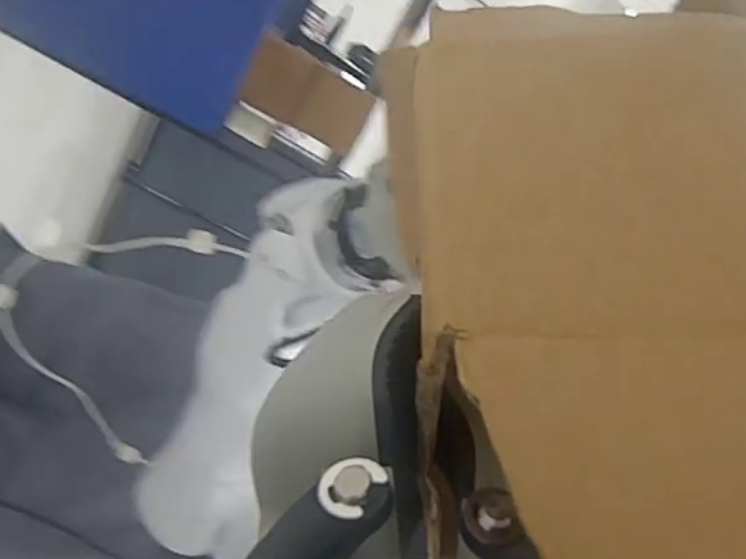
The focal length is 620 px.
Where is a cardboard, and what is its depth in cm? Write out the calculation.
Position in the image: (287, 85)
Edges: (289, 125), (322, 64)
Apparent size = √((322 - 289)² + (125 - 64)²) = 69 px
Real size ≈ 8.1 cm
Depth = focal length × real size / apparent size = 620 × 8.1 / 69 = 72.8 cm
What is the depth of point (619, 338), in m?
0.089
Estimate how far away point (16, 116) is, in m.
2.279
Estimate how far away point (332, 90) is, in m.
0.740
